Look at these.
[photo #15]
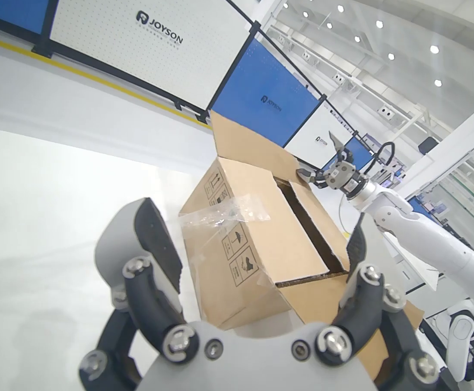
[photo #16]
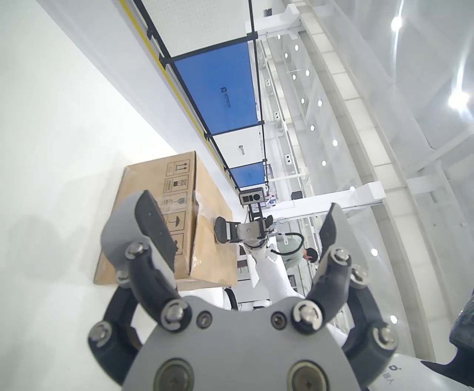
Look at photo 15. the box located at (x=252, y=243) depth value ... 25 centimetres
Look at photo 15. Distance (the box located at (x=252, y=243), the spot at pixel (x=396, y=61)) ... 776 centimetres
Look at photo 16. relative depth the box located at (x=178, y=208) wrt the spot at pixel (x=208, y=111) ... -256 centimetres
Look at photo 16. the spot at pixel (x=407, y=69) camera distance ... 376 centimetres
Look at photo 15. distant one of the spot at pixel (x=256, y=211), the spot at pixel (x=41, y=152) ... the spot at pixel (x=41, y=152)
